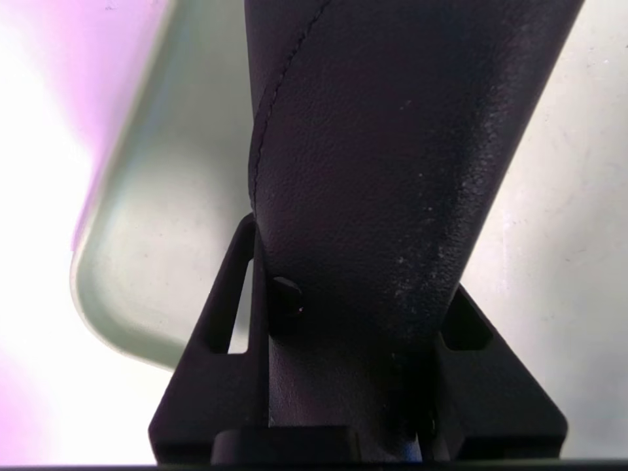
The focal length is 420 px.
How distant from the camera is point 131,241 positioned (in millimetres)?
165

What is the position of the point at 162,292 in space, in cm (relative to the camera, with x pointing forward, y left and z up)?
(17.4, 6.4, -2.4)

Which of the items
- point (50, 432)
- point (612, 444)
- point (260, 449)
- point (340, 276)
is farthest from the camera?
point (612, 444)

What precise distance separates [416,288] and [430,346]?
0.014m

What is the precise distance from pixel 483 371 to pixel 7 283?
181 mm

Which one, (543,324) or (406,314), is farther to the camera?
(543,324)

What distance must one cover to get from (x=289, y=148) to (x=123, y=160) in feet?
0.335

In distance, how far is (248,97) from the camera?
155 mm

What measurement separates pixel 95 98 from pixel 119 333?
9.5 cm

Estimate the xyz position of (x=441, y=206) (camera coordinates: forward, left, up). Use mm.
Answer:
(70, -21, 5)

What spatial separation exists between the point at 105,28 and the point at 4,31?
34mm

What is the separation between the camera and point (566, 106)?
0.568ft

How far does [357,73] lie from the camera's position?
6.8cm

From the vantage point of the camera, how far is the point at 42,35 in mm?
140

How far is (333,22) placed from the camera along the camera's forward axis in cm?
6.7

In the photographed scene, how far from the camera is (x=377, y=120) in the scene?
0.069 m

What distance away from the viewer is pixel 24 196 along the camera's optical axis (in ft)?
0.513

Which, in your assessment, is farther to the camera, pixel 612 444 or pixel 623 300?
pixel 612 444

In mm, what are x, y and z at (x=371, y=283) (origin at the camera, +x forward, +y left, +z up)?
(78, -11, -9)

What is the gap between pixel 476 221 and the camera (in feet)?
0.240

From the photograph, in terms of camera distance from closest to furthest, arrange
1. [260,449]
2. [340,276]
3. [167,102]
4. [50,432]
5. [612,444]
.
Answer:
[260,449], [340,276], [167,102], [50,432], [612,444]

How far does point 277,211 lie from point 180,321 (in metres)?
0.117

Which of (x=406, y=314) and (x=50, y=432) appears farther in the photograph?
(x=50, y=432)
